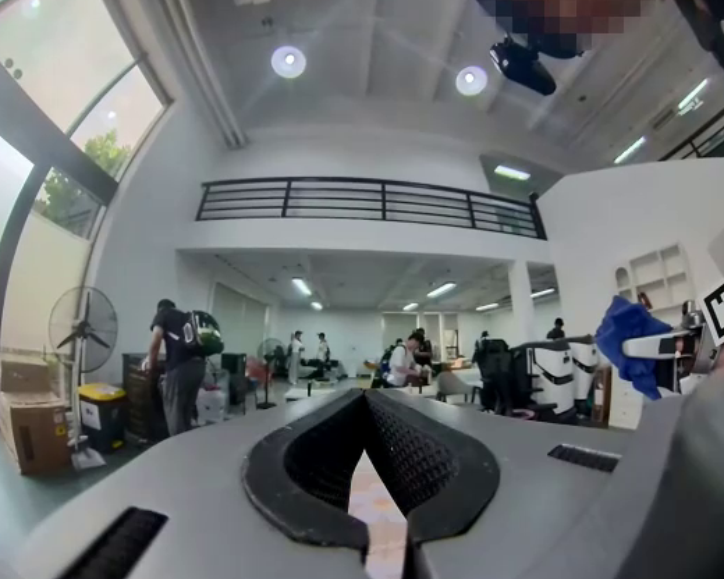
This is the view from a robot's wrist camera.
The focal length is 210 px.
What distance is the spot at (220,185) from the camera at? 9.8 feet
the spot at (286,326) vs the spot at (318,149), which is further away the spot at (286,326)
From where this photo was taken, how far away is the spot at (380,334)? 20.6 feet
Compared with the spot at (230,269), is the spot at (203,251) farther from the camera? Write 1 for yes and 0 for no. 0
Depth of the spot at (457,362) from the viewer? 18.0 feet
